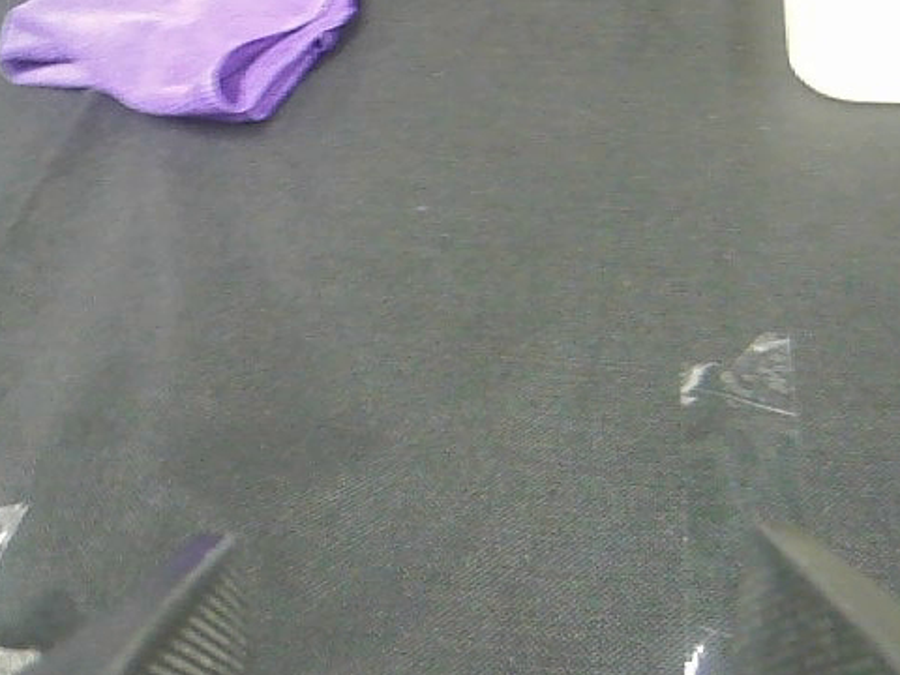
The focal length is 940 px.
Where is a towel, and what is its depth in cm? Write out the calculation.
Pixel: (179, 25)
Edge pixels: (2, 29), (338, 29)
Size in the image = 338 - 2 = 336 px
True size ≈ 17.9 cm
Distance = focal length * true size / size in the image = 940 * 17.9 / 336 = 50.1 cm
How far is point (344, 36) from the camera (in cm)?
50.2
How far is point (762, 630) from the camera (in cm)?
11.1
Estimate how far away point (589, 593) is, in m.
0.323
